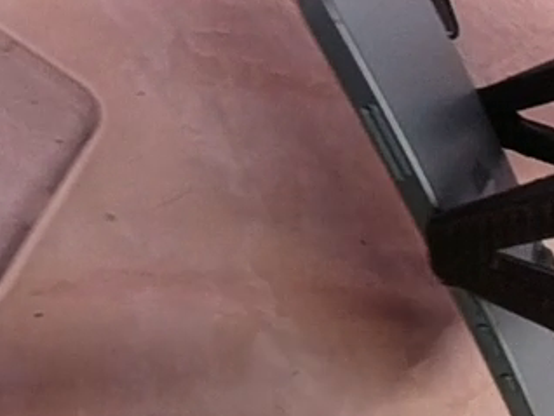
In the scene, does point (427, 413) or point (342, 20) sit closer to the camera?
point (342, 20)

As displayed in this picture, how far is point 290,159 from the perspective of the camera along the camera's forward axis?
211 millimetres

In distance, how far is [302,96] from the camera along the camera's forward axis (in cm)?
22.8

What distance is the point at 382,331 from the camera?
0.20 meters

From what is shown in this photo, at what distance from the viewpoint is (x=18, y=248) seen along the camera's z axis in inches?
5.70

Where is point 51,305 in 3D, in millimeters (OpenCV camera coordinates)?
(-57, 23, 145)

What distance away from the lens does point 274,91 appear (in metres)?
0.22

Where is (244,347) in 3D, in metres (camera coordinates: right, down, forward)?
(-0.009, 0.039, 0.170)

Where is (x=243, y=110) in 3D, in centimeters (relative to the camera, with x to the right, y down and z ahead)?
(-1.2, -3.3, 20.8)

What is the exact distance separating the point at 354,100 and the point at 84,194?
7.9 centimetres

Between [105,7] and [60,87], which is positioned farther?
[105,7]

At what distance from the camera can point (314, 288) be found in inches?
7.56

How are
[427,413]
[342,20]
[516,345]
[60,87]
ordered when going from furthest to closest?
[427,413] > [60,87] > [516,345] > [342,20]

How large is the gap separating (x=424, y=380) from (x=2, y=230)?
0.467ft

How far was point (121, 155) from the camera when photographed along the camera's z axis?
0.17 m

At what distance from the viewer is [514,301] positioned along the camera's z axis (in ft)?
0.41

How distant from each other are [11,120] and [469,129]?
0.13m

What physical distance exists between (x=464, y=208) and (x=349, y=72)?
0.123 feet

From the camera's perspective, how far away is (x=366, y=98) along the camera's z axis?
12.8 centimetres

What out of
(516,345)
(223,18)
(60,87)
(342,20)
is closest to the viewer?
(342,20)

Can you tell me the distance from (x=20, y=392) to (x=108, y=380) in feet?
0.08

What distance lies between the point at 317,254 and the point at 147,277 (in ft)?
0.20

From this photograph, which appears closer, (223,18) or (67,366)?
(67,366)
